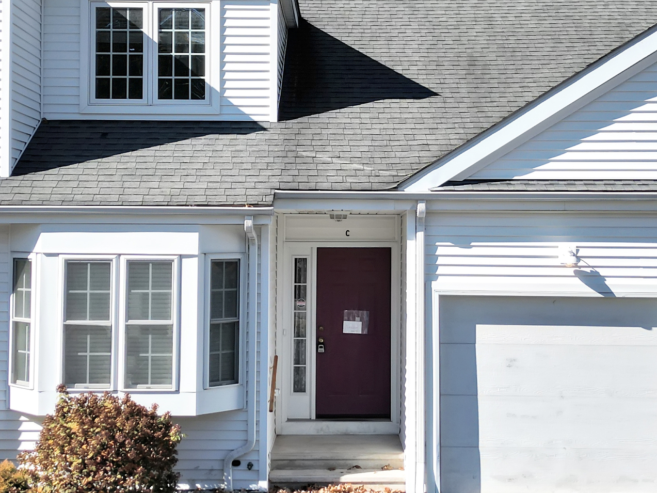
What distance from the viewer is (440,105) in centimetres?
1154

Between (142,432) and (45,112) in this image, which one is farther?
(45,112)

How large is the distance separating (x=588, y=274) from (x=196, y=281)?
13.7 ft

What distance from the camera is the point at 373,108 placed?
11521 mm

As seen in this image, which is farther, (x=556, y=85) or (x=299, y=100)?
(x=299, y=100)

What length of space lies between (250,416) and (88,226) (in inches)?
106

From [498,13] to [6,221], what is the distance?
7526 mm

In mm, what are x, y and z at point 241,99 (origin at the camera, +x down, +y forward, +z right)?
(-1783, 11318, -1059)

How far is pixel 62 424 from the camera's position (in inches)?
366

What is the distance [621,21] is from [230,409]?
772cm

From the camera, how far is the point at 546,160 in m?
9.99

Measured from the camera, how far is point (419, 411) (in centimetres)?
1008

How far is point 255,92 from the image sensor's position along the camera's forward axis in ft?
37.2

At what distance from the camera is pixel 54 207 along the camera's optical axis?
9817mm

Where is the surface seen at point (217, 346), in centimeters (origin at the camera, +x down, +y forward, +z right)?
(108, 1019, -120)

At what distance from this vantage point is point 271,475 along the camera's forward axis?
417 inches

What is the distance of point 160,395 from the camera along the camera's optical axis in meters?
9.99

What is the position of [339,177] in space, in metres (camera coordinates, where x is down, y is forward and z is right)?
(-0.76, 10.21, 0.13)

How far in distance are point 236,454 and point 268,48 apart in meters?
4.79

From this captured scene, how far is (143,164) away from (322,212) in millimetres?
2086
